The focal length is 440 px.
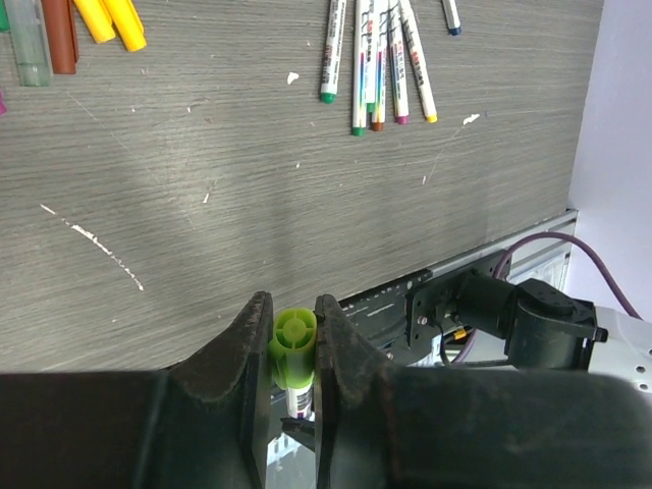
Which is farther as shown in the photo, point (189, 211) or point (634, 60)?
point (634, 60)

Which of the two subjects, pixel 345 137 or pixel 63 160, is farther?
pixel 345 137

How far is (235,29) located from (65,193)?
14.5 centimetres

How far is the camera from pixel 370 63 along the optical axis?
1.131 feet

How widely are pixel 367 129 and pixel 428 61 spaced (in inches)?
3.69

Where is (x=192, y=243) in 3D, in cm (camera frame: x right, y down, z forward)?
(-9.1, 0.0, 29.3)

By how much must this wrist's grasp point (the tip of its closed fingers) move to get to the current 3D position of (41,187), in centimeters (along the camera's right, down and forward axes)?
(-14.0, -4.9, 7.6)

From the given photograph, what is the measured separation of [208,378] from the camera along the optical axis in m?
0.07

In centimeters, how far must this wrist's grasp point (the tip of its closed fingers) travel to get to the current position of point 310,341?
3.1

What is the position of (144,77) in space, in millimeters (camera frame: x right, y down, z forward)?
(-105, -96, 246)

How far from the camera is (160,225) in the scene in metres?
0.27

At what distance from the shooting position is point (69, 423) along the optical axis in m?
0.03

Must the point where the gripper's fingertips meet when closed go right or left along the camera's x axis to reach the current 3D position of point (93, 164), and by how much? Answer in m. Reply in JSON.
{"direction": "left", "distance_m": 0.119}

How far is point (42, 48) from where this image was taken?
0.20m

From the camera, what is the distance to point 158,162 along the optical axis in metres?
0.26

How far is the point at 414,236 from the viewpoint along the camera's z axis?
455 millimetres

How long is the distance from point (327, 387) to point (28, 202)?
0.23 meters

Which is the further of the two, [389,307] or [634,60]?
[634,60]

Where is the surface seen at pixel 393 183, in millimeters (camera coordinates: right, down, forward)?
(62, -56, 413)

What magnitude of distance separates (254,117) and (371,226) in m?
0.16

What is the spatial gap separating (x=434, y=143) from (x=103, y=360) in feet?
1.13

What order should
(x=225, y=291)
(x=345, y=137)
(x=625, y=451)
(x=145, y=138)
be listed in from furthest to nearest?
(x=345, y=137)
(x=225, y=291)
(x=145, y=138)
(x=625, y=451)

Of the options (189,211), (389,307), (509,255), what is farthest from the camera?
(509,255)

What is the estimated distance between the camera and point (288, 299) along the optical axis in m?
0.36

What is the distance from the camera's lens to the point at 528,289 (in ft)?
1.49

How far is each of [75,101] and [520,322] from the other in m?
0.42

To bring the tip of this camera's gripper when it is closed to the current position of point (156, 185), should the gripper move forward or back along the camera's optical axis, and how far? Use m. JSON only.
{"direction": "forward", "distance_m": 0.118}
